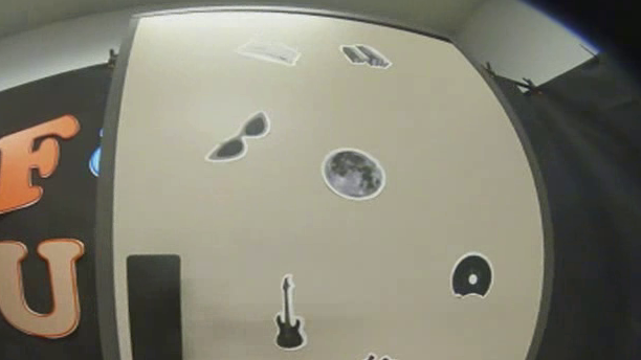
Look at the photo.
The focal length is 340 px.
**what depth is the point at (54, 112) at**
About 73.3 cm.

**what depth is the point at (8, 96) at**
About 72.9 cm.

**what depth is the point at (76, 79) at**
About 78.7 cm.

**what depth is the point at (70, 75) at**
About 79.0 cm.

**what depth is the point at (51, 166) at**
About 68.1 cm.

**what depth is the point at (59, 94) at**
About 75.7 cm.

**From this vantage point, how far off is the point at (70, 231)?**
About 64.3 cm.

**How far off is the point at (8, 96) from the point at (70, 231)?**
About 60.6 cm.

